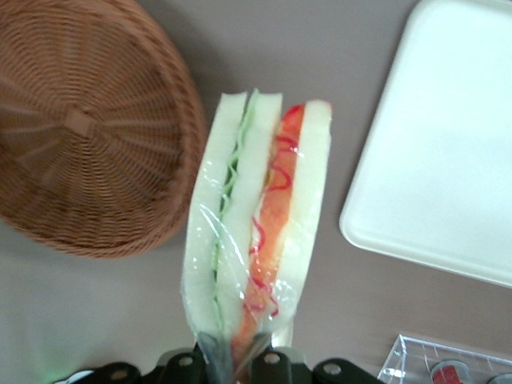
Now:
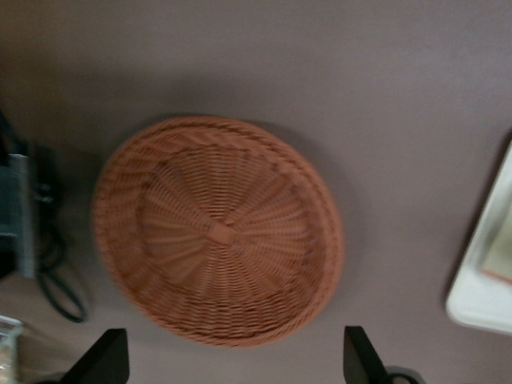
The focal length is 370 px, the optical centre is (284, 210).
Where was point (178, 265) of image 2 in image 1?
[38, 162]
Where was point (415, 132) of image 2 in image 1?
[299, 5]
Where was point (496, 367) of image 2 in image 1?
[394, 300]
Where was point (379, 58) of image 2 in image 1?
out of view
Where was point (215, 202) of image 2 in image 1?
[69, 83]
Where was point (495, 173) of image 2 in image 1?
[392, 65]
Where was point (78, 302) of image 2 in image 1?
out of view
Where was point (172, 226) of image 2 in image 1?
[24, 112]
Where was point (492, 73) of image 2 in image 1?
out of view
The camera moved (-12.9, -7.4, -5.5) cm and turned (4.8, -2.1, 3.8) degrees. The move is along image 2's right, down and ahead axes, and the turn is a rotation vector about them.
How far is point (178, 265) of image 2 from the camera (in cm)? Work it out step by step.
Match in image 1: (38, 162)
Lens distortion: small
Without the rotation = (38, 162) rotated by (-4.8, 2.1, -3.8) degrees = (57, 209)
Parallax in x = 57 - 178 = -121 px
Pixels from centre = 57 - 284 = -227 px
Depth = (focal length * move right - pixels from centre * move ahead) / parallax = (370 * (-12.9) - (-227) * (-5.5)) / (-121) = (-4773 - 1248.5) / (-121) = -6021.5 / (-121) = 49.8 cm
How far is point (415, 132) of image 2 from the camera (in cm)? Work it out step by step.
Match in image 1: (299, 5)
Lens distortion: small
Without the rotation = (299, 5) rotated by (-4.8, 2.1, -3.8) degrees = (300, 43)
Parallax in x = 300 - 415 = -115 px
Pixels from centre = 300 - 284 = 16 px
Depth = (focal length * move right - pixels from centre * move ahead) / parallax = (370 * (-12.9) - 16 * (-5.5)) / (-115) = (-4773 - (-88)) / (-115) = -4685 / (-115) = 40.7 cm
